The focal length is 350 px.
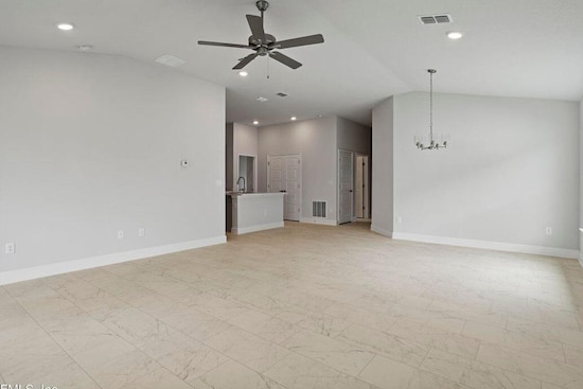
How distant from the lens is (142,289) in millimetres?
3837

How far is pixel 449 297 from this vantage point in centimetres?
376

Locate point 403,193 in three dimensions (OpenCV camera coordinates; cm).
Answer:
(231, -3, 726)

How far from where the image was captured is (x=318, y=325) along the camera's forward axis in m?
2.95

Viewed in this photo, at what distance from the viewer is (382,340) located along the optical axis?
2717 millimetres

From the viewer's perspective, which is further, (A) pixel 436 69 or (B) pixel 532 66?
(A) pixel 436 69

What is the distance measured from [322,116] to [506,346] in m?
7.71

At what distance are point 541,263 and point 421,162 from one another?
2619 millimetres

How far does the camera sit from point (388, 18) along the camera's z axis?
11.7 feet

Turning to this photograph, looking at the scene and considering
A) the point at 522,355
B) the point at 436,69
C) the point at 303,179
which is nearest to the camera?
the point at 522,355

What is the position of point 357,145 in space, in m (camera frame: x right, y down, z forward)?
(2.07, -1.54, 10.89)

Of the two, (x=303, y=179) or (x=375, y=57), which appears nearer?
(x=375, y=57)

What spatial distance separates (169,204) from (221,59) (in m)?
2.49

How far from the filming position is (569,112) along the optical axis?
5.77m

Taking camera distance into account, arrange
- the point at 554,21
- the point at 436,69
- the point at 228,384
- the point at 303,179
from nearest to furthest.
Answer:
the point at 228,384 → the point at 554,21 → the point at 436,69 → the point at 303,179

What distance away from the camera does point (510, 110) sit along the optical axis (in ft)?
20.2

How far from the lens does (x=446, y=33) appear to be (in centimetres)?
375

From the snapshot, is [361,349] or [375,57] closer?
[361,349]

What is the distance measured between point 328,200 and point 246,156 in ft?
10.2

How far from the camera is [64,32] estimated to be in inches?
150

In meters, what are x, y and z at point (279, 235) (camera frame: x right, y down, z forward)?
(-0.28, 0.91, 7.73)

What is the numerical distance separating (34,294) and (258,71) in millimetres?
4317

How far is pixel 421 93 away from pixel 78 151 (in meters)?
6.19
